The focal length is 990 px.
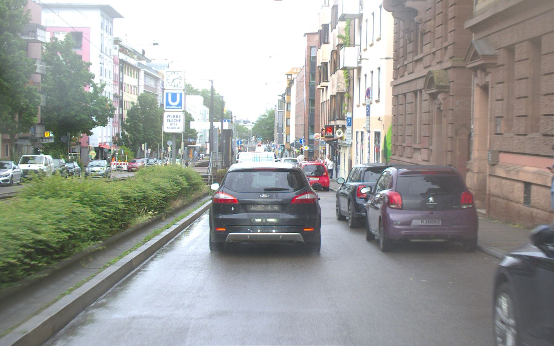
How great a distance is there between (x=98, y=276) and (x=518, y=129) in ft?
45.3

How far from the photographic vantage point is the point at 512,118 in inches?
898

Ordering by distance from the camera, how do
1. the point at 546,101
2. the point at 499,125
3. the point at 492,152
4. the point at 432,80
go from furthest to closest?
the point at 432,80 → the point at 492,152 → the point at 499,125 → the point at 546,101

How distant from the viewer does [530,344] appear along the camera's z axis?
6.88 meters

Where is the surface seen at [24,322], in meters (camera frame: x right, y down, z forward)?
(-2.11, 1.28, 8.31)

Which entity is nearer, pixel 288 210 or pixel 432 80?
pixel 288 210

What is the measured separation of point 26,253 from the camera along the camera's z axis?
29.8 ft

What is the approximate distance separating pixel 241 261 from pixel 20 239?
6.23 meters

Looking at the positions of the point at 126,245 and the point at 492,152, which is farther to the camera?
the point at 492,152

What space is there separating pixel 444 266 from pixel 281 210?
289 centimetres

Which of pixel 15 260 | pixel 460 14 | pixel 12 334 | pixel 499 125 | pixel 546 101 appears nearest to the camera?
pixel 12 334

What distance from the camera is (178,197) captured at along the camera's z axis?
84.1ft

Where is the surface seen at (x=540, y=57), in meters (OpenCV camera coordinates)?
(5.56, -2.34, 20.75)

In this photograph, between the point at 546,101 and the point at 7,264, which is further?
the point at 546,101

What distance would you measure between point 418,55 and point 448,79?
8155 mm

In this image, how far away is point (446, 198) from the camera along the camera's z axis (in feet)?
53.5

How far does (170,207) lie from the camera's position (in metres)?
23.7

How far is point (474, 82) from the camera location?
28.8m

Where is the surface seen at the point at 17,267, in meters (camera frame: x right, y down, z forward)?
(-2.47, 0.94, 9.47)

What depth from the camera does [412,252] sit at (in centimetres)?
1690

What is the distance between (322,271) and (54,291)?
15.8 feet

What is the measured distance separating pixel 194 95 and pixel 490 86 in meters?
16.0

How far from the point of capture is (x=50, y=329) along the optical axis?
8.12 meters
